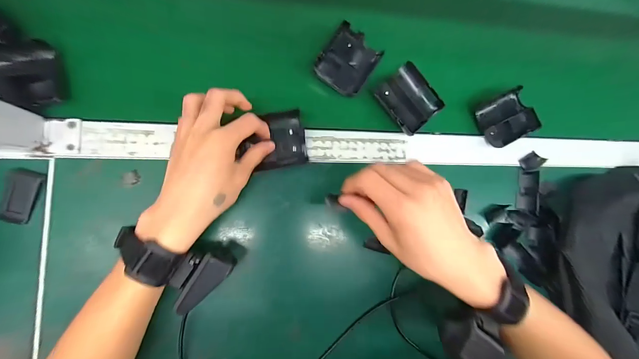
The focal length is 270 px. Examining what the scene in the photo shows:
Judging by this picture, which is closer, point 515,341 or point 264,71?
point 515,341

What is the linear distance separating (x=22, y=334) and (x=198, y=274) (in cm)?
19.6

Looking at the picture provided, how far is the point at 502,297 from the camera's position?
24.0cm

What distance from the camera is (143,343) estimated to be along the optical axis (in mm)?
270

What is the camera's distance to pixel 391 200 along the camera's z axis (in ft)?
0.740

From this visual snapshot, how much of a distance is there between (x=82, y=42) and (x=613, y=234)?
71.7 centimetres

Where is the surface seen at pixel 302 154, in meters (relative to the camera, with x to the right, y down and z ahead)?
(-0.020, -0.030, 0.331)

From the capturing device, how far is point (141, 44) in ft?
1.179

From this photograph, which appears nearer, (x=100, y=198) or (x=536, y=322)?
(x=536, y=322)

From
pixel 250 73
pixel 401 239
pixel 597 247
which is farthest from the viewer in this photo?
pixel 250 73

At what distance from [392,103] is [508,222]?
232 mm

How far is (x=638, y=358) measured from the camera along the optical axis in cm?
34.7

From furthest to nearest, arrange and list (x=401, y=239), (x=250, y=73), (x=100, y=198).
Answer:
(x=250, y=73), (x=100, y=198), (x=401, y=239)

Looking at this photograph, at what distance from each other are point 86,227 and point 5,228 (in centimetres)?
6.5

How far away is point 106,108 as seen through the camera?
0.332 metres

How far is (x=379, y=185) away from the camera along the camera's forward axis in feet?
0.764

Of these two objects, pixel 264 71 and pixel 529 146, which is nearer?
pixel 264 71

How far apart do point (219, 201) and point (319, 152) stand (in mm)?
143

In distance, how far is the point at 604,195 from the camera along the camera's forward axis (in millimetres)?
369

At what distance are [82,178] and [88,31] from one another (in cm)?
16.6

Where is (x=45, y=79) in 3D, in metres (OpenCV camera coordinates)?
(-0.302, -0.110, 0.298)

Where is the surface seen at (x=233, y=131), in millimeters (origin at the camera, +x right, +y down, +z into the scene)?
(-84, -47, 263)

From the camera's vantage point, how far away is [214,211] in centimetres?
25.5
